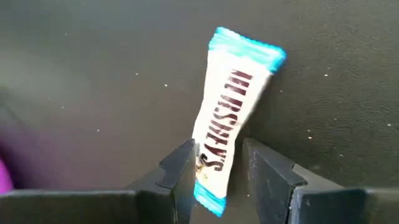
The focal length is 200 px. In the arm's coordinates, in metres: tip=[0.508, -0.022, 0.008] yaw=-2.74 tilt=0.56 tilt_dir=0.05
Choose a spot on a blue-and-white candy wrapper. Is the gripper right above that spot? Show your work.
Blue-and-white candy wrapper: at (232, 118)
Where the gripper would land: (222, 146)
Gap right in the image ≈ 0.006 m
Gap up in the image ≈ 0.017 m
Image right, in the arm's axes = (cos(yaw), sin(yaw)) = (cos(-2.74), sin(-2.74)) = (-0.920, -0.391)
Image up, in the arm's axes = (-sin(yaw), cos(yaw)) = (0.391, -0.920)
Move = gap right * image right + gap up * image up = 0.006 * (-0.920, -0.391) + 0.017 * (0.391, -0.920) = (0.001, -0.018) m
Target = tip + move = (0.508, -0.022) + (0.001, -0.018) = (0.509, -0.040) m
Length of the move = sqrt(0.001^2 + (-0.018)^2) = 0.018 m
Lined up (within 0.02 m)? 0.018 < 0.02, so yes
